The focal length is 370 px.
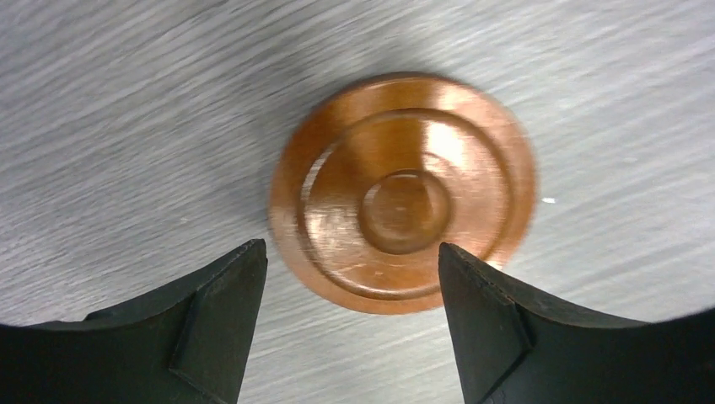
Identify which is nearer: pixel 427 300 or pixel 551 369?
pixel 551 369

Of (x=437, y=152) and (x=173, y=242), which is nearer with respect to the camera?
(x=437, y=152)

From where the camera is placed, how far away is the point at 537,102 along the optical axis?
0.140m

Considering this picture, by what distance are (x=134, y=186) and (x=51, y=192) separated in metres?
0.033

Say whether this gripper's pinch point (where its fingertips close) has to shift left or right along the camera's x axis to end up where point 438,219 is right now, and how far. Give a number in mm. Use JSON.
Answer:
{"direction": "right", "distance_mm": 37}

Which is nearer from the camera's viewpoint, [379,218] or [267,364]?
[379,218]

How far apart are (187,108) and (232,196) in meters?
0.038

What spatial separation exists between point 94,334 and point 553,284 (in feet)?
0.644

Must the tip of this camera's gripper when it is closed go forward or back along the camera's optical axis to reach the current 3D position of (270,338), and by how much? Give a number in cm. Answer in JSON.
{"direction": "forward", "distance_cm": 4.4}

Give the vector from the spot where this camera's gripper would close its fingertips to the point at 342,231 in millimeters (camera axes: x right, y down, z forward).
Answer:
(-4, -6, 3)

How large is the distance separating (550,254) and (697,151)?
0.243 feet

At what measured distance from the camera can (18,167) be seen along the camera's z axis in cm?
13.9

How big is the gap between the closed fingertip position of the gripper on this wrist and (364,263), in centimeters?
1.6

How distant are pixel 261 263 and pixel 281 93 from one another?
0.066 meters

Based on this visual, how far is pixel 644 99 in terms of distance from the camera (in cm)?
14.3

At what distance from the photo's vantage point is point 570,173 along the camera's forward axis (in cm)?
15.7

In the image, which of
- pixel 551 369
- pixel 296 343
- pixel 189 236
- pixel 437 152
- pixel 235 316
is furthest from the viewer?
pixel 296 343

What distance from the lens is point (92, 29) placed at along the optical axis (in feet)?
0.389

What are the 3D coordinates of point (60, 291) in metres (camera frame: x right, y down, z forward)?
(-0.139, 0.041, 0.169)

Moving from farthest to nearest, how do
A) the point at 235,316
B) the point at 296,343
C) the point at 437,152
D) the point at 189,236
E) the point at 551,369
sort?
the point at 296,343 > the point at 189,236 > the point at 437,152 > the point at 235,316 > the point at 551,369

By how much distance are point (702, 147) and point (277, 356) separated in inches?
8.87

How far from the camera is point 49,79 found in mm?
125

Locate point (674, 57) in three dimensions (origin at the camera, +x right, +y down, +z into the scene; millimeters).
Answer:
(119, -55, 135)

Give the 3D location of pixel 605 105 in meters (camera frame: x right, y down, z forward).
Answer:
(0.099, -0.039, 0.143)

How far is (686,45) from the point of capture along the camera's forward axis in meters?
0.134

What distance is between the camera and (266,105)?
13.4 centimetres

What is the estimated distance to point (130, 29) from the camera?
0.391 ft
